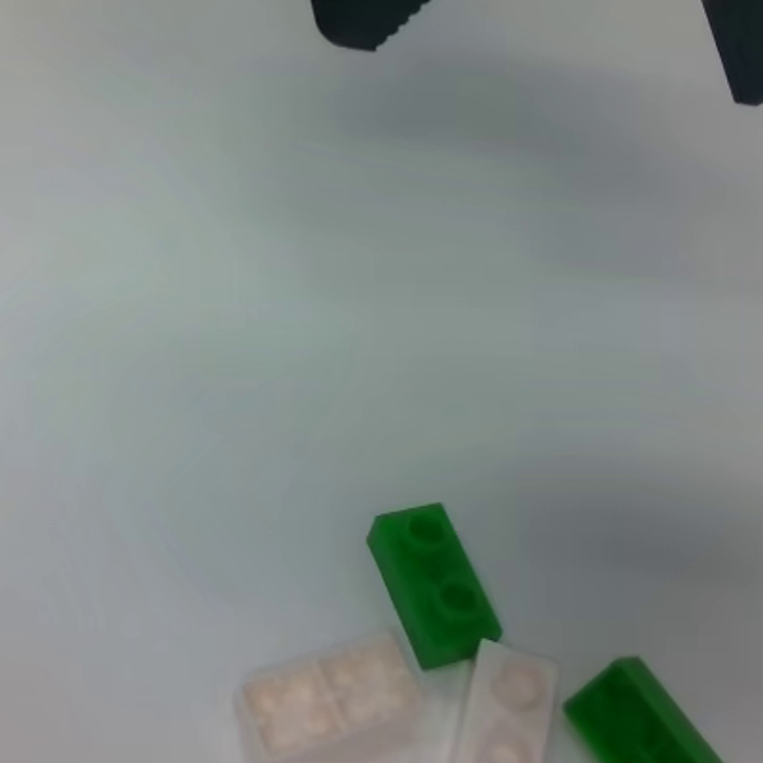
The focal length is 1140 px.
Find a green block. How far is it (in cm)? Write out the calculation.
Position in the image: (440, 603)
Edges: (401, 512), (465, 657)
Span in pixels = √((465 - 401)² + (657 - 512)²) = 158 px
Actual span ≈ 3.2 cm
Depth = focal length · actual span / span in pixels = 1140 · 3.2 / 158 = 23.1 cm
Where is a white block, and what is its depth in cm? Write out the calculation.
Position in the image: (327, 709)
Edges: (242, 739), (418, 680)
Span in pixels = √((418 - 242)² + (739 - 680)²) = 186 px
Actual span ≈ 3.6 cm
Depth = focal length · actual span / span in pixels = 1140 · 3.6 / 186 = 22.1 cm
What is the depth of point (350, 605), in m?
0.232
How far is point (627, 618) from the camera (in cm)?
23.8
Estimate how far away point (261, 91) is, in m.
0.335
